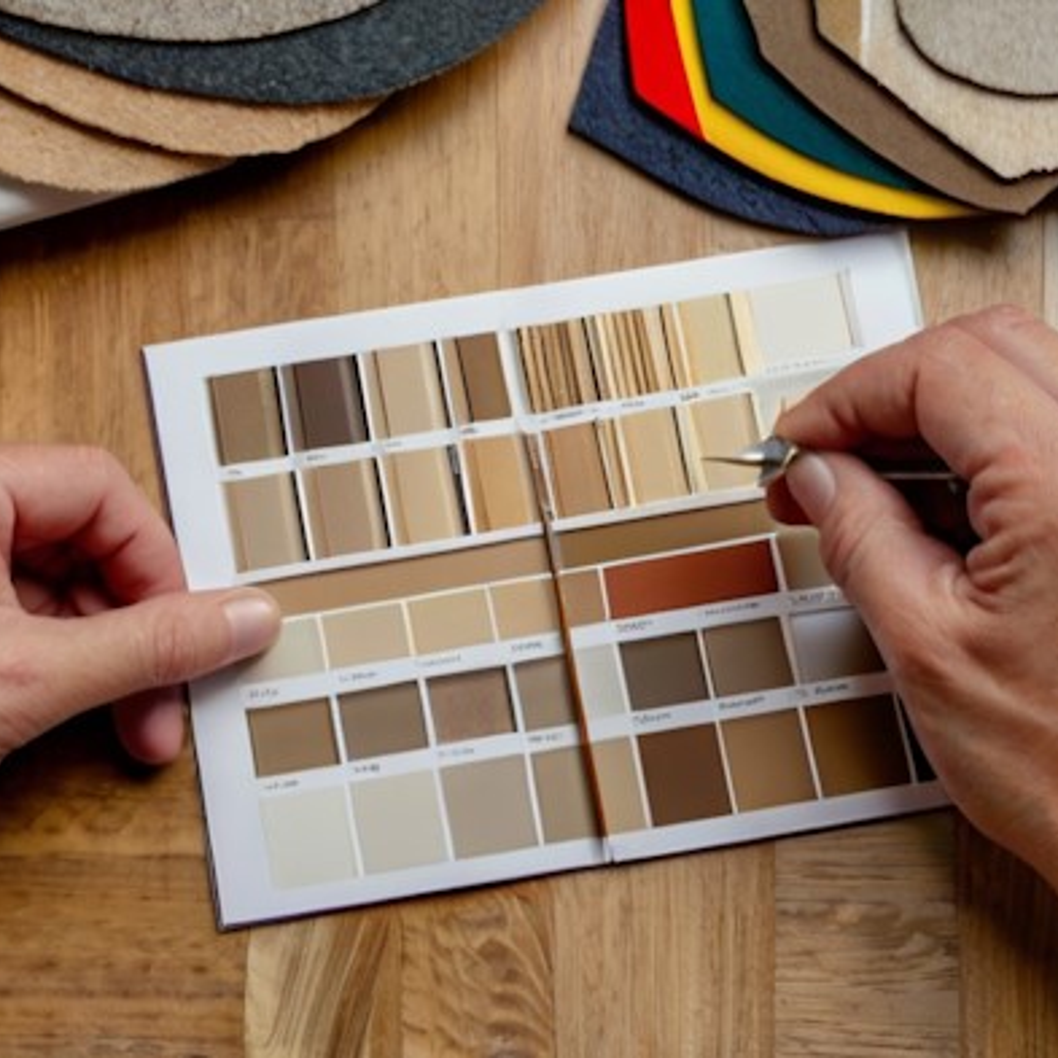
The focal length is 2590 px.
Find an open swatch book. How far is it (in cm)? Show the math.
Location: (529, 580)
Edges: (195, 698), (916, 327)
Span in the image = sqrt((916 - 195)^2 + (698 - 327)^2) = 811 px
Actual span ≈ 22.0 cm
Depth = focal length * actual span / span in the image = 2590 * 22.0 / 811 = 70.3 cm
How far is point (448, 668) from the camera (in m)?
0.70
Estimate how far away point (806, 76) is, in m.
0.70
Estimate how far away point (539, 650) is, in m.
0.70
